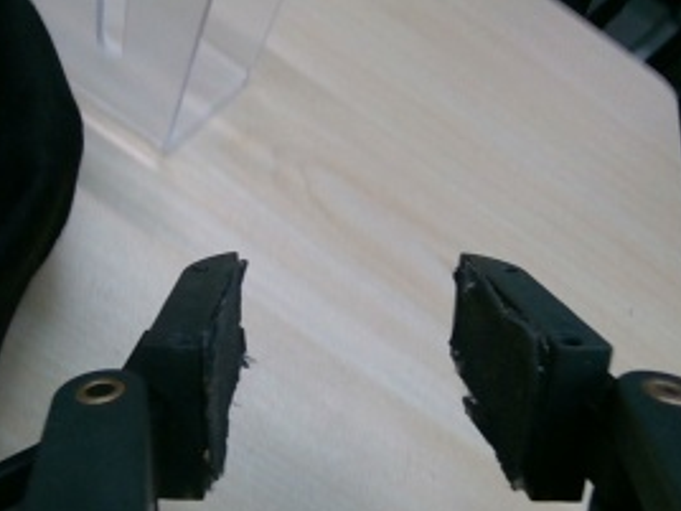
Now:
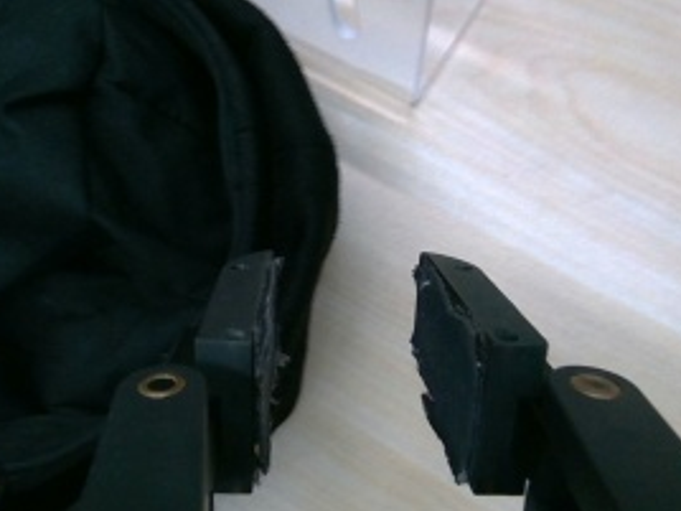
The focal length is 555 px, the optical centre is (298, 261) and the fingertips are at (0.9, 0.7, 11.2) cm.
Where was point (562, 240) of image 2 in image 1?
[299, 298]
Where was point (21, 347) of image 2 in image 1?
out of view
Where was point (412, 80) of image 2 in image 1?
[166, 130]
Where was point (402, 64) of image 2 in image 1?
[158, 113]
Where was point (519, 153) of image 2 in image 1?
[263, 218]
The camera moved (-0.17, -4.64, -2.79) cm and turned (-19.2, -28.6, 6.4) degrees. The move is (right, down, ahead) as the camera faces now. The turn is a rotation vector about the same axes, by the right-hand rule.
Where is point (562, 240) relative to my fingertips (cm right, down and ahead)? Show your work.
In image 1: (299, 298)
Lens distortion: small
With the camera's turn undone = (299, 298) rotated by (19.2, 28.6, -6.4) degrees = (604, 77)
Shift in y = 77 - 240 = -163 px
Pixels from centre = 77 - 261 = -184 px
Depth = (focal length * move down - pixels from centre * move ahead) / shift = (555 * (-4.64) - (-184) * (-2.79)) / (-163) = (-2575.2 - 513.36) / (-163) = -3088.56 / (-163) = 18.9 cm
Right of the camera = (x - centre x) * depth / focal length = (562 - 298) * 18.9 / 555 = 9.0 cm
Down from the camera = (y - centre y) * depth / focal length = (240 - 261) * 18.9 / 555 = -0.7 cm
From the fingertips = (right, down, depth) - fingertips = (9.0, -0.7, 18.9) - (0.9, 0.7, 11.2) = (8.1, -1.4, 7.7) cm
Is that point where the fingertips would close? no
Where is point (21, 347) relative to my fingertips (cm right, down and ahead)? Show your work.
In image 1: out of view, so can't triangulate
Estimated depth ≈ 16.9 cm
Right of the camera = (x - centre x) * depth / focal length = (21 - 298) * 16.9 / 555 = -8.4 cm
Down from the camera = (y - centre y) * depth / focal length = (347 - 261) * 16.9 / 555 = 2.6 cm
From the fingertips = (right, down, depth) - fingertips = (-8.4, 2.6, 16.9) - (0.9, 0.7, 11.2) = (-9.3, 1.9, 5.7) cm
Is that point where the fingertips would close? no
